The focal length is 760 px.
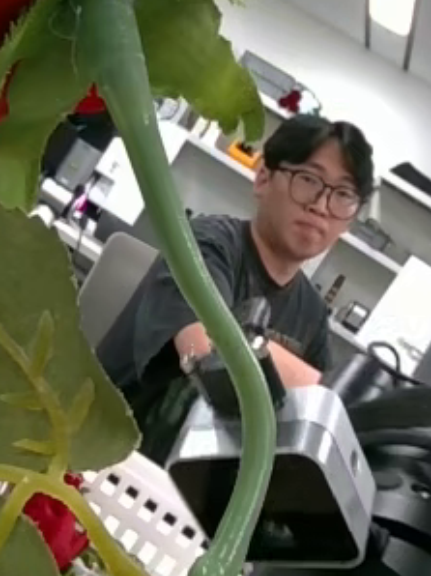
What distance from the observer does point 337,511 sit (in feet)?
0.564

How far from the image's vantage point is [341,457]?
0.175 meters

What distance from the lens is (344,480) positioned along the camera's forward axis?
0.573ft

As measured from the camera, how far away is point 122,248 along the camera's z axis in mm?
1581

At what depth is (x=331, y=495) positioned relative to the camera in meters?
0.169

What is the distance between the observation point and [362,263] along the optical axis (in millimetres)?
5069

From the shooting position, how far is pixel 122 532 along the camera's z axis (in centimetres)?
81.2

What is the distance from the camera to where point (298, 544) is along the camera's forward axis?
18.5 cm
